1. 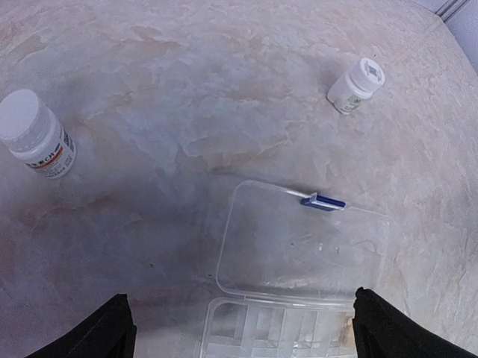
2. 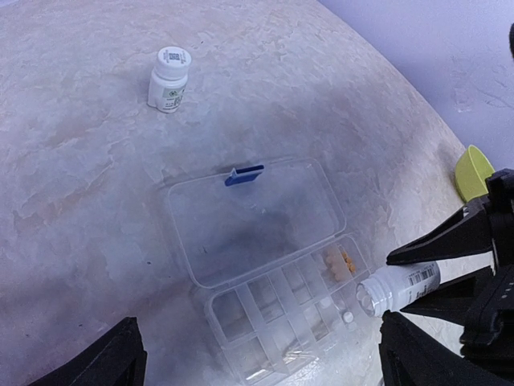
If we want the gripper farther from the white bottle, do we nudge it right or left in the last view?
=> Right.
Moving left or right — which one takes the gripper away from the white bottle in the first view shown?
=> Left.
